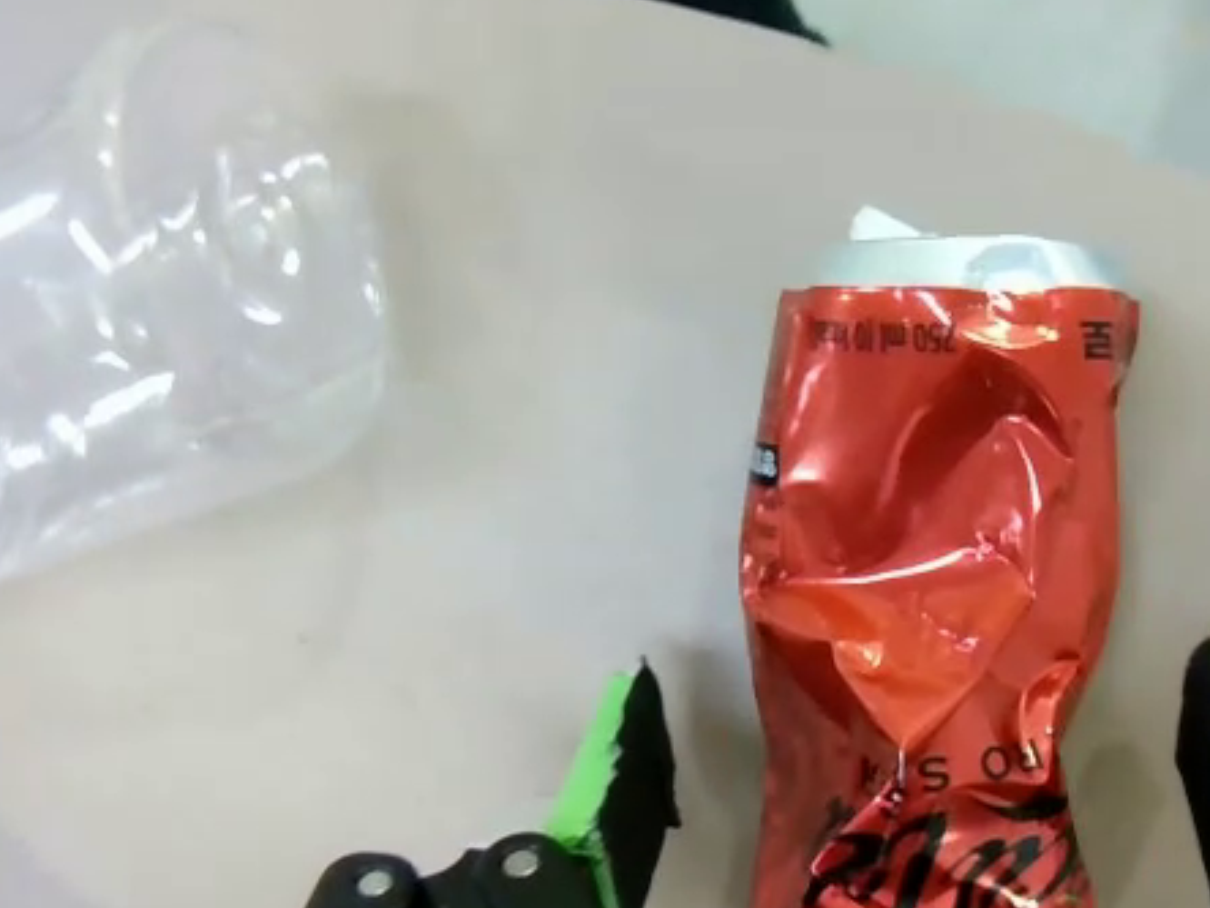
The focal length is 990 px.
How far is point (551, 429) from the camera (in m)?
0.175
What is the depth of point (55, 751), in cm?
19.5
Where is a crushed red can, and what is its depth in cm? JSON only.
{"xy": [930, 573], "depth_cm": 11.9}
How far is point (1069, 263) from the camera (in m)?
0.116
